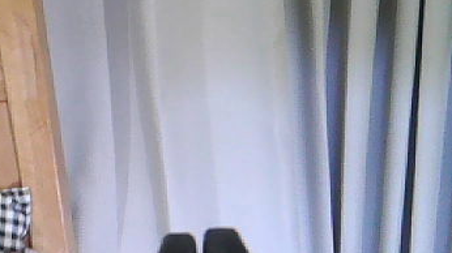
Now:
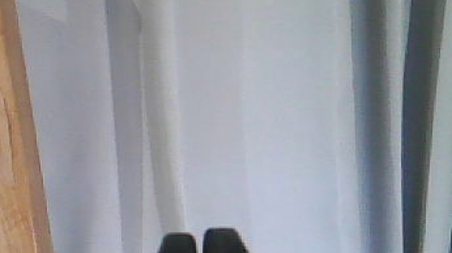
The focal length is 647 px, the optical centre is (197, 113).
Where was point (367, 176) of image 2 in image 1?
[301, 100]
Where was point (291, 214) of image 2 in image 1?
[242, 124]
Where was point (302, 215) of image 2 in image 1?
[250, 125]
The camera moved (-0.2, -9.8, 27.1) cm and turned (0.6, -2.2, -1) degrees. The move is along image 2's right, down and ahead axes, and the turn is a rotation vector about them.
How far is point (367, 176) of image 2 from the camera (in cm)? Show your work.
In image 1: (301, 100)
Lens distortion: small
Without the rotation = (301, 100) rotated by (-0.6, 2.2, 1) degrees = (327, 109)
Disparity in y = 109 - 176 = -67 px
Pixels from centre = 109 - 113 = -4 px
Depth = (focal length × move down - pixels from centre × move ahead) / disparity = (647 × (-9.8) - (-4) × 27.1) / (-67) = (-6340.6 - (-108.4)) / (-67) = -6232.2 / (-67) = 93.0 cm
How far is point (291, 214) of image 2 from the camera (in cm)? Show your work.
In image 1: (242, 124)
Lens distortion: small
Without the rotation = (242, 124) rotated by (-0.6, 2.2, 1) degrees = (267, 132)
Disparity in y = 132 - 214 = -82 px
Pixels from centre = 132 - 113 = 19 px
Depth = (focal length × move down - pixels from centre × move ahead) / disparity = (647 × (-9.8) - 19 × 27.1) / (-82) = (-6340.6 - 514.9) / (-82) = -6855.5 / (-82) = 83.6 cm
